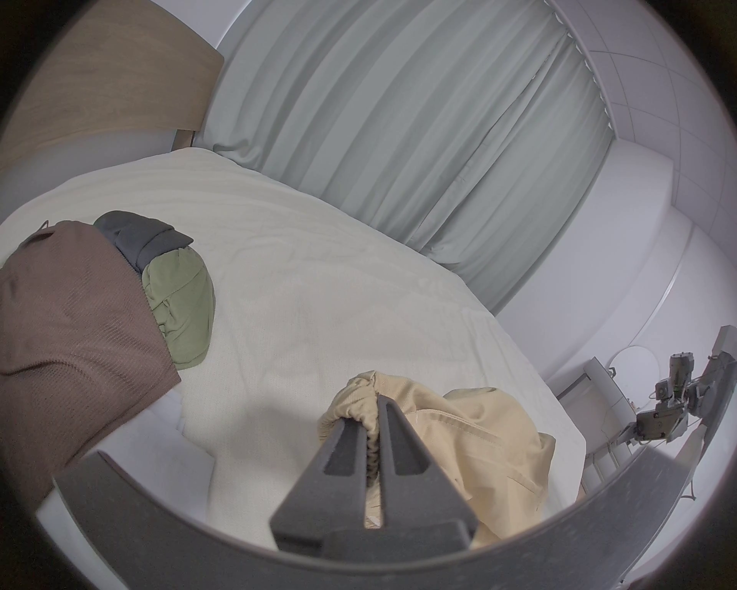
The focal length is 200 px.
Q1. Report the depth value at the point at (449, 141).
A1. ~0.925 meters

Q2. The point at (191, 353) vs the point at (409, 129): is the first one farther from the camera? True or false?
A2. False

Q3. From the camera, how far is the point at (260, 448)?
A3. ~0.135 meters

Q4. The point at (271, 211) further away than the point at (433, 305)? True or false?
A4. False

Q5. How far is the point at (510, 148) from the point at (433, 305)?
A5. ~1.279 meters

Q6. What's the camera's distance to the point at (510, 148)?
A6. ~0.949 meters

